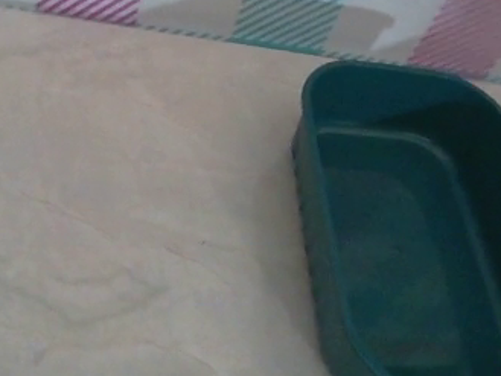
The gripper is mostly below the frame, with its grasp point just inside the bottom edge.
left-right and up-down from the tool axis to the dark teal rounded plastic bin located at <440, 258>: 16.9 centimeters right; 19.6 centimeters down
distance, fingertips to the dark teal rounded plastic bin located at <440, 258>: 38.2 centimeters
